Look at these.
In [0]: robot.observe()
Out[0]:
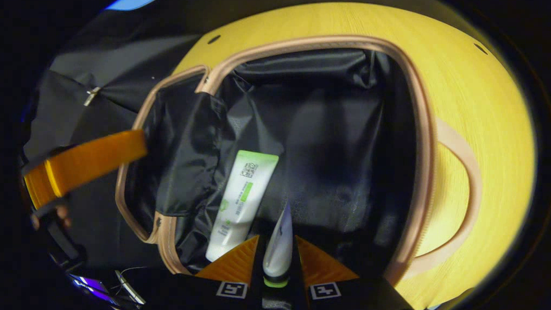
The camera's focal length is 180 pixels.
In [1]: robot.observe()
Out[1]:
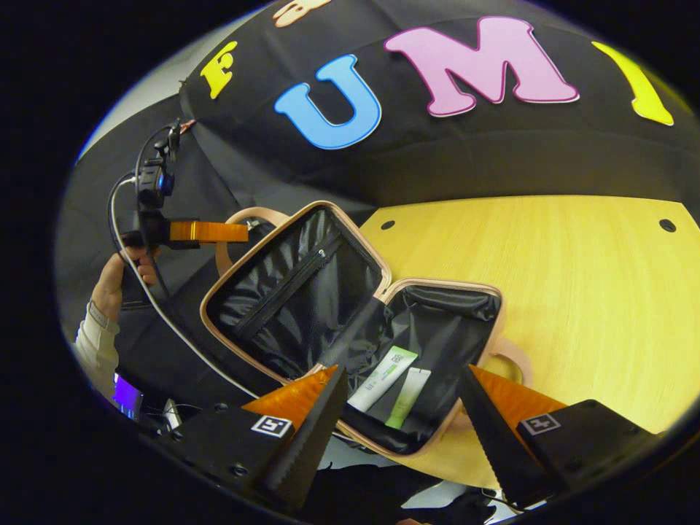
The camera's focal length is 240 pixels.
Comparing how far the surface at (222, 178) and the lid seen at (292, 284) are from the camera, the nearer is the lid seen at (292, 284).
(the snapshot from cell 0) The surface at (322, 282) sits sixty-three millimetres from the camera.
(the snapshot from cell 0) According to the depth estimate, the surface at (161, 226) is one hundred fifty millimetres from the camera.
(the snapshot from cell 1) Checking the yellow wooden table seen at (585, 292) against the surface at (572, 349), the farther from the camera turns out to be the yellow wooden table seen at (585, 292).
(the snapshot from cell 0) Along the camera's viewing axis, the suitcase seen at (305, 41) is one hundred forty-eight millimetres out.
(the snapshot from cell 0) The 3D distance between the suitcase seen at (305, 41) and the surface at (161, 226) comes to two hundred eighty millimetres.
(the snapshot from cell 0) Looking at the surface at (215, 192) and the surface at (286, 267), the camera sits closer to the surface at (286, 267).
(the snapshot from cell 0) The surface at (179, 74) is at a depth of two hundred sixty-six millimetres.
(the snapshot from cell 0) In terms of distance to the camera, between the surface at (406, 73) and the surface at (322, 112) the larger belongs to the surface at (322, 112).
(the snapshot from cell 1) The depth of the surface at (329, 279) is four hundred twelve millimetres.
